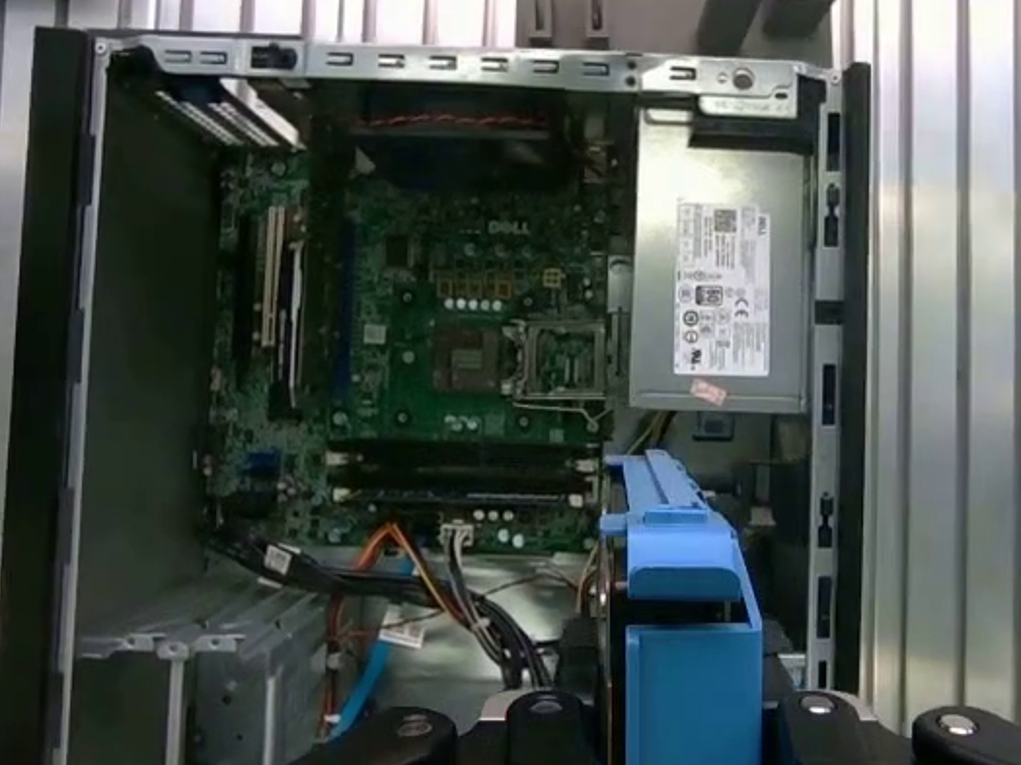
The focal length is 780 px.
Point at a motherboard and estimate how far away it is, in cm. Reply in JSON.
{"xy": [415, 353], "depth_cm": 48.0}
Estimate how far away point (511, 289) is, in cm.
47.9
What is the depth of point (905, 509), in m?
0.506
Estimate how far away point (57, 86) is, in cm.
32.3
